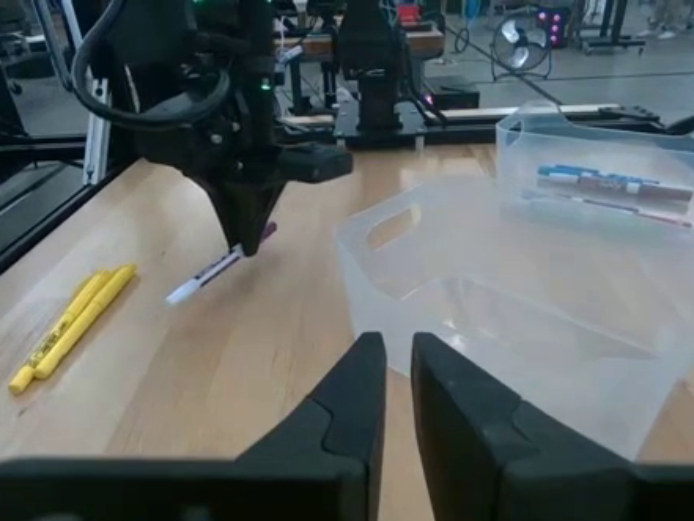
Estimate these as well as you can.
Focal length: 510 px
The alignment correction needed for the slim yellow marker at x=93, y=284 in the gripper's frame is 21.6cm left and 8.9cm down.
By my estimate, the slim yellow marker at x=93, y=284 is 40.8cm from the camera.
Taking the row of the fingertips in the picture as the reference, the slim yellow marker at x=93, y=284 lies above it.
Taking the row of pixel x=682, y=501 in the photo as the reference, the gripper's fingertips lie above it.
